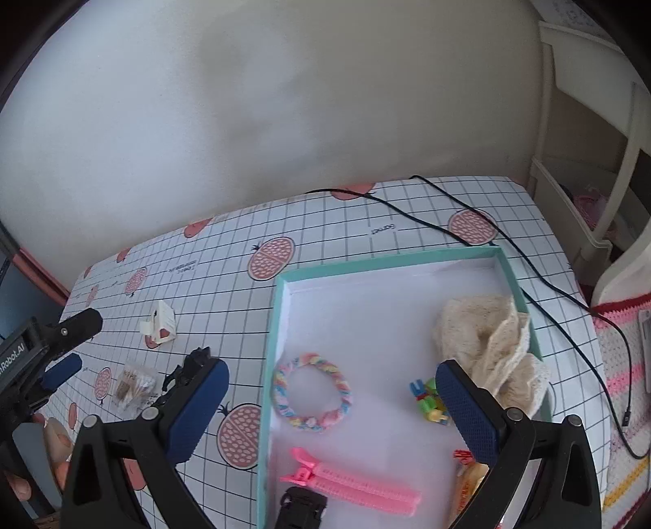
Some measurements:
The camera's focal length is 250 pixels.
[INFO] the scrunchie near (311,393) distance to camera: 21 cm.
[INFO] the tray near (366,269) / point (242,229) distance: 22 cm.
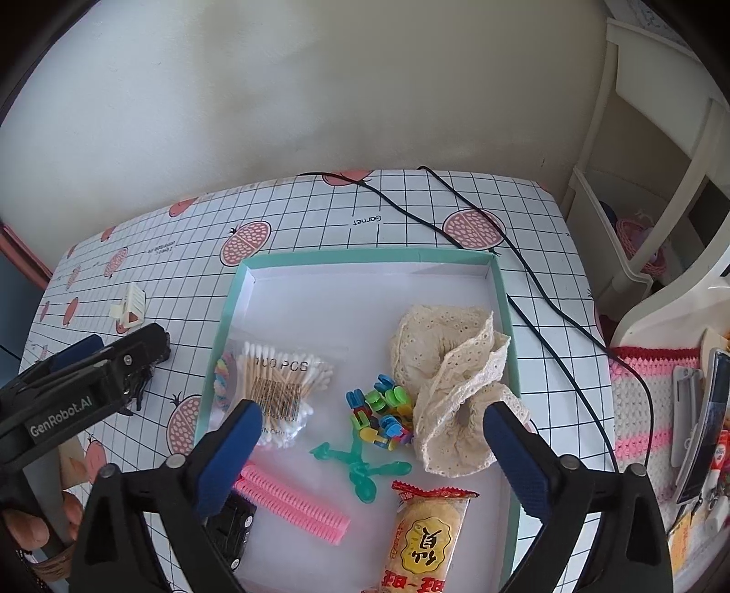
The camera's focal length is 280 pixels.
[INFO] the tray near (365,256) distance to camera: 23 cm.
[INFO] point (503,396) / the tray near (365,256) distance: 15 cm.
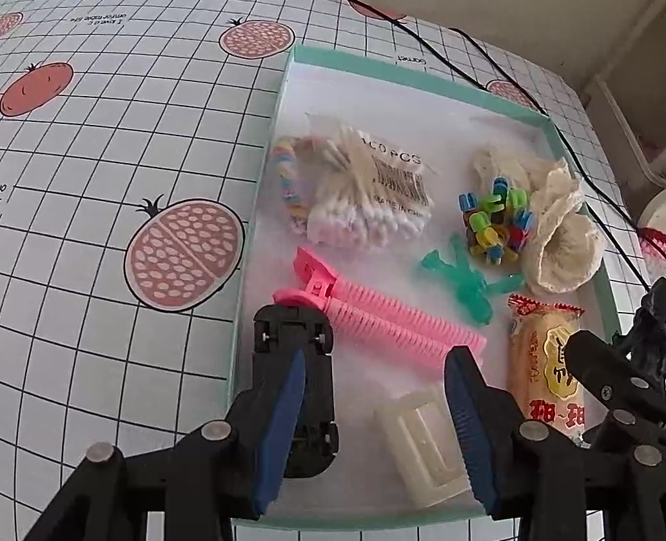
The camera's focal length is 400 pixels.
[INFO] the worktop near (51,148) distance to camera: 21 cm.
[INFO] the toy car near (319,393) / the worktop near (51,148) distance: 23 cm.
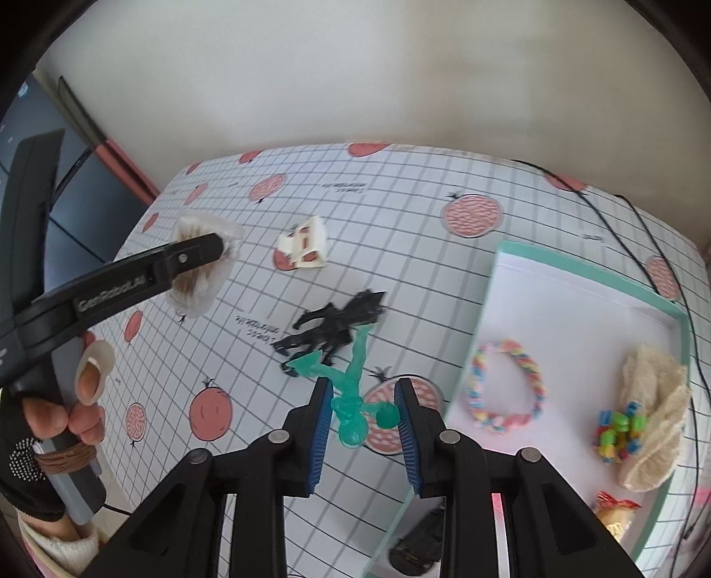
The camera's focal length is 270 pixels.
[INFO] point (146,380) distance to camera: 30 cm.
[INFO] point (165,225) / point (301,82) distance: 43 cm.
